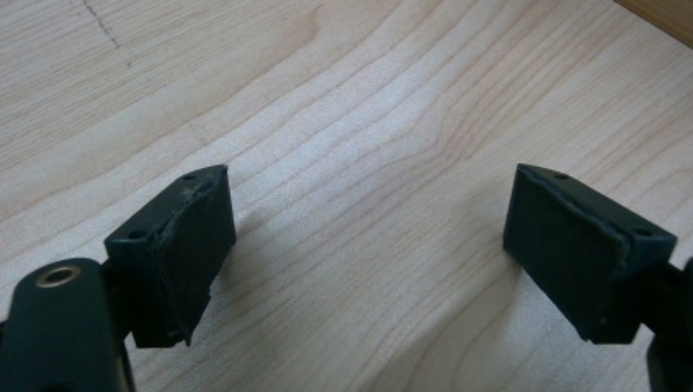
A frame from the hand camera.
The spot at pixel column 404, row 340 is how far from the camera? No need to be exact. roughly 91 mm
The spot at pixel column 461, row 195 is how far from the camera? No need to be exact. roughly 108 mm
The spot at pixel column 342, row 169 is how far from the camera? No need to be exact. roughly 111 mm
